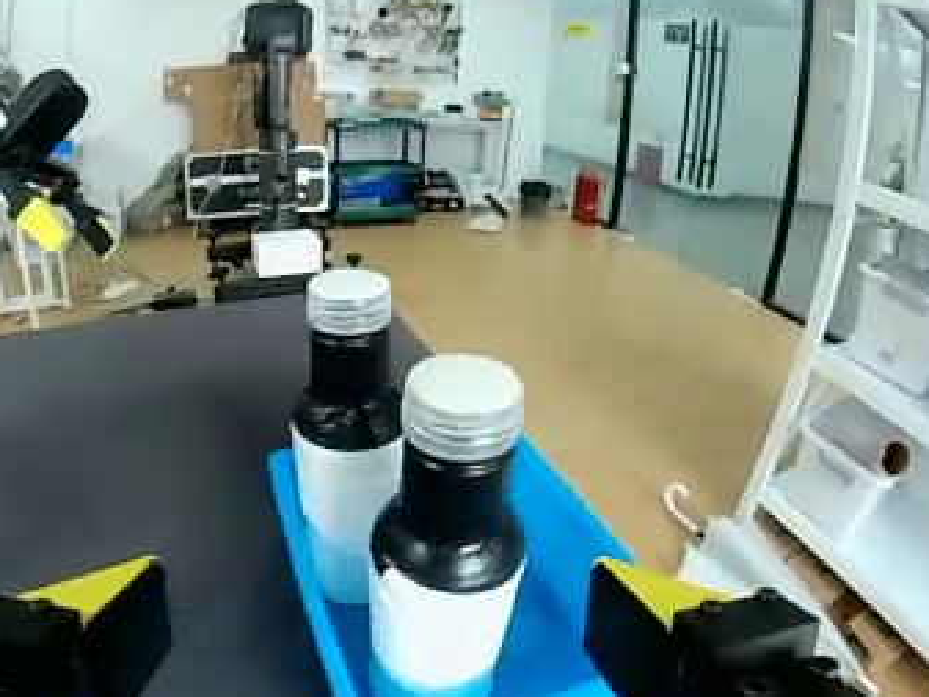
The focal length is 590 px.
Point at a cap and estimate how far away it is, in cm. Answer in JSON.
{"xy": [464, 398], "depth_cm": 18.6}
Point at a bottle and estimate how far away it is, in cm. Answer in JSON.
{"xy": [450, 549], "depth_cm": 20.3}
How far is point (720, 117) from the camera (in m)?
3.08
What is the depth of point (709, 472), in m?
1.68
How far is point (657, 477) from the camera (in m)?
1.68
